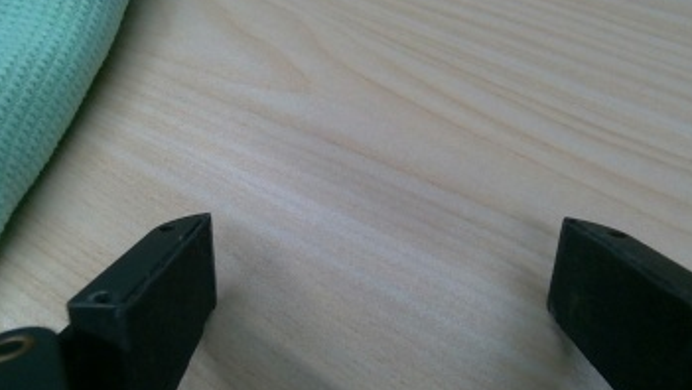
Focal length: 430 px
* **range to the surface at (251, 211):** 4.5 inches
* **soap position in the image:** Not in the image
